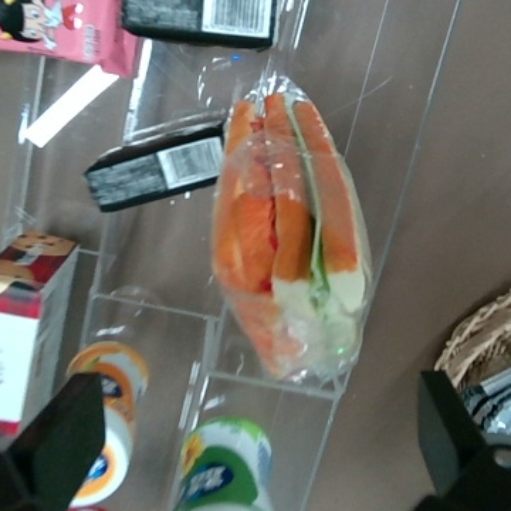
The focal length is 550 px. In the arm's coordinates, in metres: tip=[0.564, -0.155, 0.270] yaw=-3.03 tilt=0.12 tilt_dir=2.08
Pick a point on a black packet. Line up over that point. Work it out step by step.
Black packet: at (175, 10)
Where the gripper would land: (267, 311)
Offset right in the image ≈ -0.042 m
Offset up in the image ≈ 0.110 m
Image right, in the arm's axes = (cos(yaw), sin(yaw)) = (cos(-3.03), sin(-3.03)) = (-0.994, -0.111)
Image up, in the arm's axes = (-sin(yaw), cos(yaw)) = (0.111, -0.994)
Move = offset right · image right + offset up · image up = -0.042 · (-0.994, -0.111) + 0.110 · (0.111, -0.994) = (0.054, -0.105) m
Target = tip + move = (0.564, -0.155) + (0.054, -0.105) = (0.618, -0.260) m
Distance to move = √(0.054² + (-0.105)²) = 0.118 m
Already lined up (within 0.02 m)? 0.118 ≥ 0.02, so no
